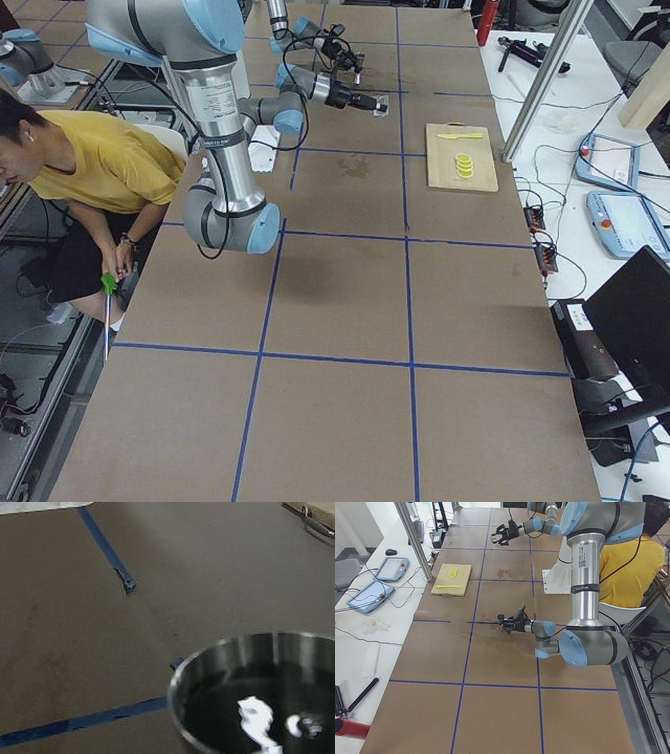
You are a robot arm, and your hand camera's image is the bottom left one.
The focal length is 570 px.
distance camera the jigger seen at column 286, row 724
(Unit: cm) Around 21.0cm.
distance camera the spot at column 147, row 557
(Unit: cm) Around 54.0cm.
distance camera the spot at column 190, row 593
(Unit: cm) Around 47.2cm.
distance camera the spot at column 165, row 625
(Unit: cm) Around 42.6cm.
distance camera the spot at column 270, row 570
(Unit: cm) Around 50.6cm.
